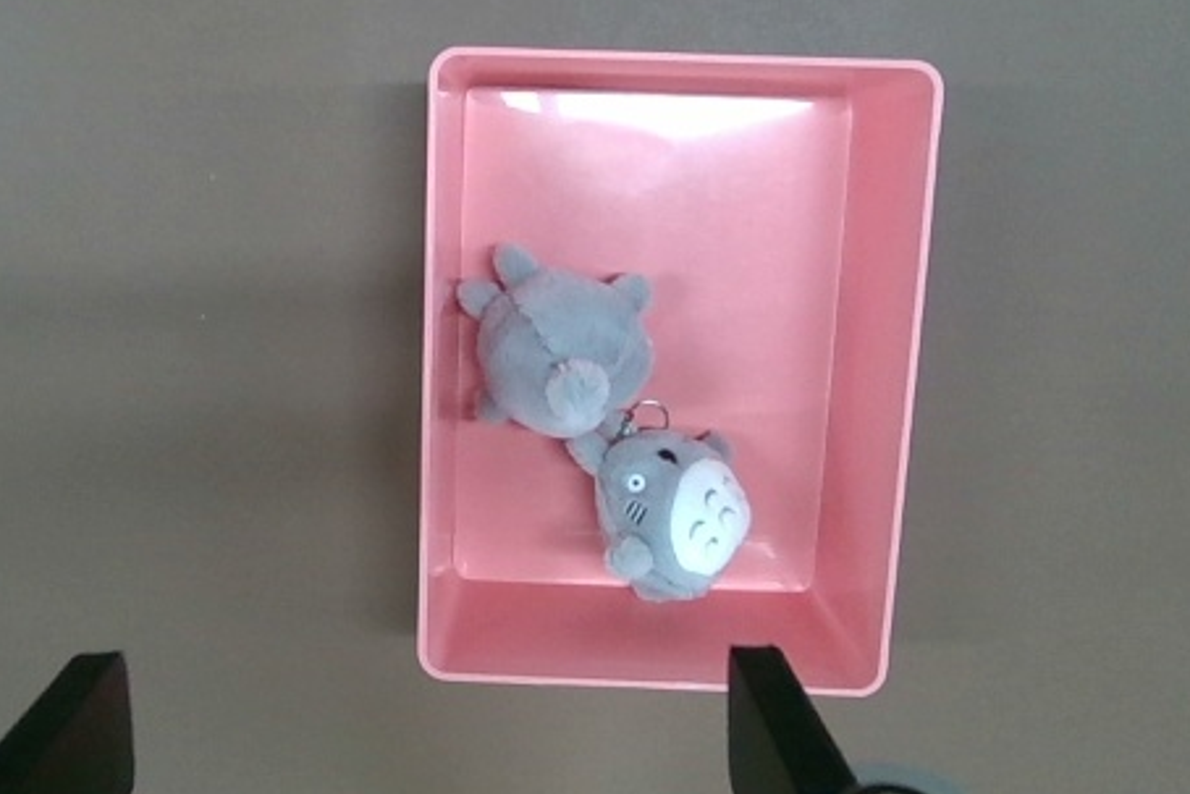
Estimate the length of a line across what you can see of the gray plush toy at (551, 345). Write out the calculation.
Physical span ≈ 9.4 cm
Edge pixels: (480, 328), (651, 369)
Apparent span = sqrt((651 - 480)^2 + (369 - 328)^2) = 176 px
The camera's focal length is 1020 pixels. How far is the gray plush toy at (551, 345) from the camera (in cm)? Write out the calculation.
Distance from the camera = focal length * physical span / apparent span = 1020 * 9.4 / 176 = 54.5 cm
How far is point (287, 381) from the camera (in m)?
0.607
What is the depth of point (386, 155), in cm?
58.3
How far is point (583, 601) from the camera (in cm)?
60.2
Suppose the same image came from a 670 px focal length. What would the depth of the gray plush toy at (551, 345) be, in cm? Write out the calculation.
Distance from the camera = focal length * physical span / apparent span = 670 * 9.4 / 176 = 35.8 cm
